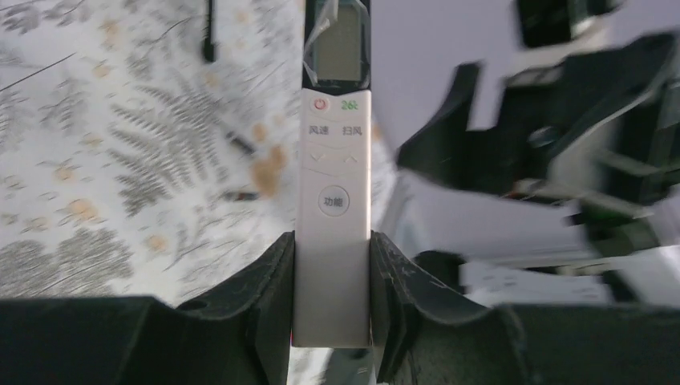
depth separation pixel (349, 110) to pixel (127, 285) (cm)	11.6
depth separation pixel (355, 241) to pixel (215, 103) (cm)	23.1
depth separation pixel (319, 197) to pixel (511, 117) (cm)	11.9
